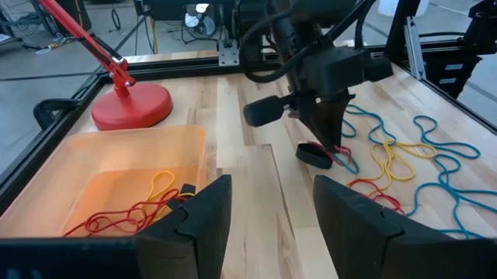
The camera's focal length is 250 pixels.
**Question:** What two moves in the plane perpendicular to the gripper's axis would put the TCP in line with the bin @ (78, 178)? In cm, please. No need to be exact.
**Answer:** left by 25 centimeters, down by 11 centimeters

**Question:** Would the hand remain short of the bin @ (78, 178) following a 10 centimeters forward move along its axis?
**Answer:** yes

